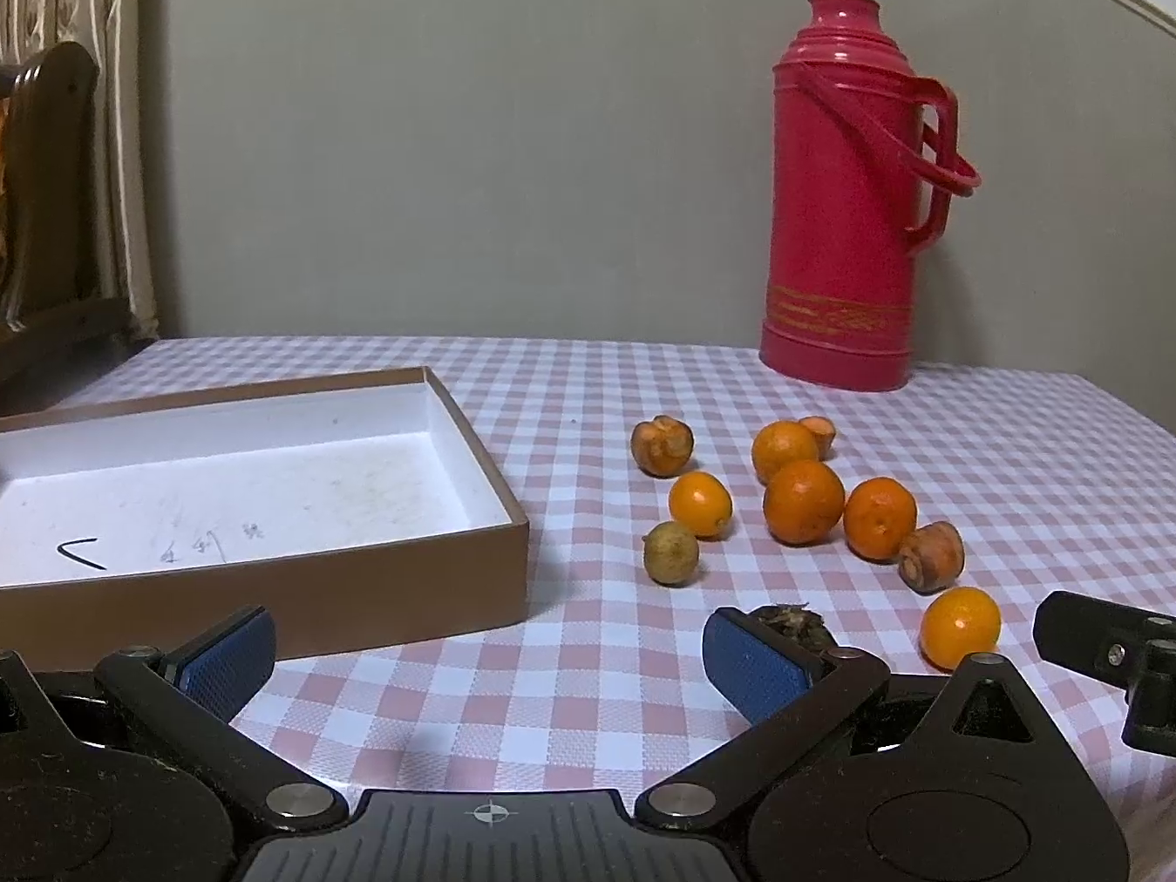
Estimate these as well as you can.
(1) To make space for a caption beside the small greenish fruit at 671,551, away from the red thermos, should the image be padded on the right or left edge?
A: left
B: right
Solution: A
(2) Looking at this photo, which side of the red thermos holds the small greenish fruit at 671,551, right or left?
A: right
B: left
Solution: B
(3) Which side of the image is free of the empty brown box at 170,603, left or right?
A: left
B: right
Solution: B
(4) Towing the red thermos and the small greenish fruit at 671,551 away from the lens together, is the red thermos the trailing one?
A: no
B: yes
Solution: A
